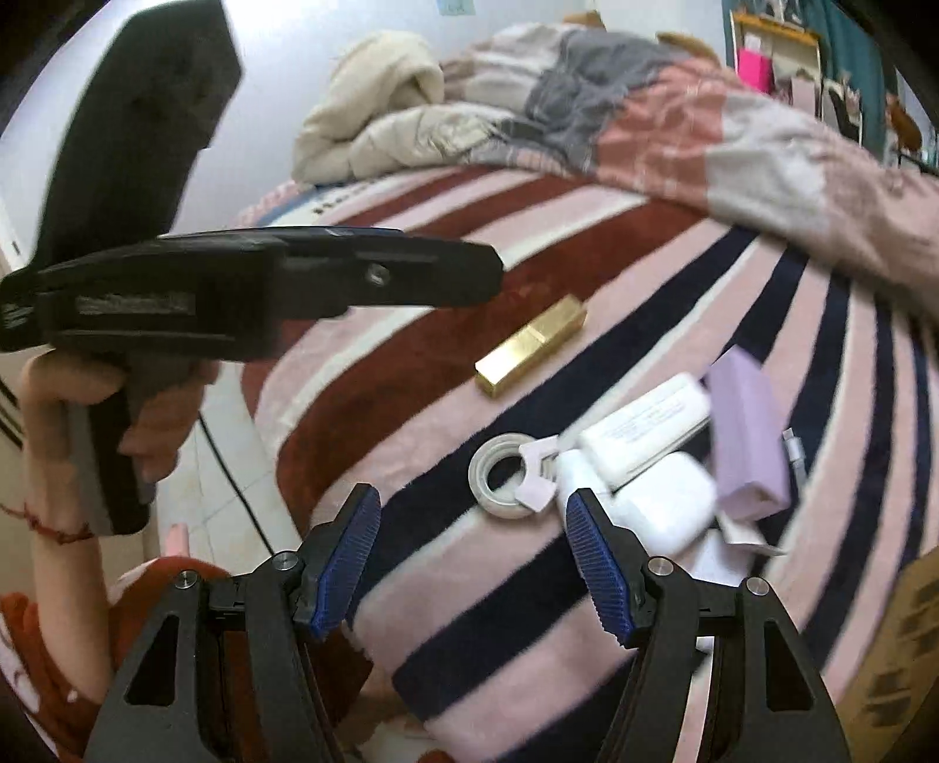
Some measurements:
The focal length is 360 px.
For the gold box near (532,347), the width is 2.4 centimeters.
